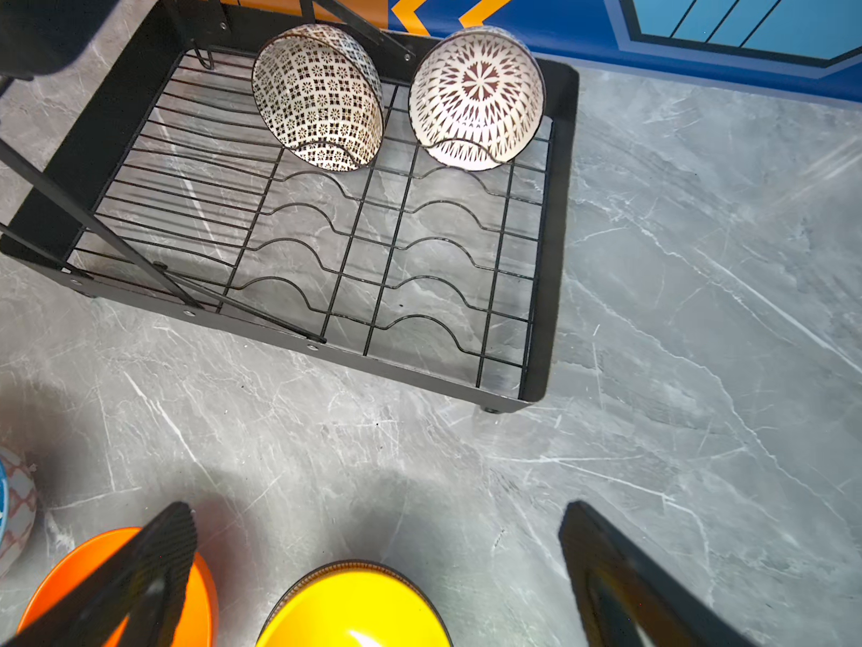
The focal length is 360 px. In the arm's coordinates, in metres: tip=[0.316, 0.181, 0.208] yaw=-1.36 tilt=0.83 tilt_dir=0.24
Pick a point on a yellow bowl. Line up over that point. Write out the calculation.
Yellow bowl: at (354, 605)
Spot straight below the gripper: (395, 484)
Error right in the picture: about -0.023 m
Error up in the picture: about -0.059 m
Picture right, in the arm's axes = (cos(yaw), sin(yaw)) = (cos(-1.36), sin(-1.36)) = (0.209, -0.978)
Picture up, in the arm's axes = (-sin(yaw), cos(yaw)) = (0.978, 0.209)
Move = error right * picture right + error up * picture up = -0.023 * (0.209, -0.978) + (-0.059) * (0.978, 0.209) = (-0.063, 0.010) m
Target = tip + move = (0.316, 0.181) + (-0.063, 0.010) = (0.253, 0.191) m
Length of the move = sqrt((-0.063)^2 + 0.010^2) = 0.064 m
Lined up before the move (within 0.02 m)? 0.064 >= 0.02, so no
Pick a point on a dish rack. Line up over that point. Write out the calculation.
Dish rack: at (390, 268)
Spot straight below the gripper: (395, 484)
Error right in the picture: about -0.004 m
Error up in the picture: about 0.169 m
Picture right, in the arm's axes = (cos(yaw), sin(yaw)) = (cos(-1.36), sin(-1.36)) = (0.209, -0.978)
Picture up, in the arm's axes = (-sin(yaw), cos(yaw)) = (0.978, 0.209)
Move = error right * picture right + error up * picture up = -0.004 * (0.209, -0.978) + 0.169 * (0.978, 0.209) = (0.164, 0.039) m
Target = tip + move = (0.316, 0.181) + (0.164, 0.039) = (0.480, 0.220) m
Length of the move = sqrt(0.164^2 + 0.039^2) = 0.169 m
Lined up before the move (within 0.02 m)? 0.169 >= 0.02, so no
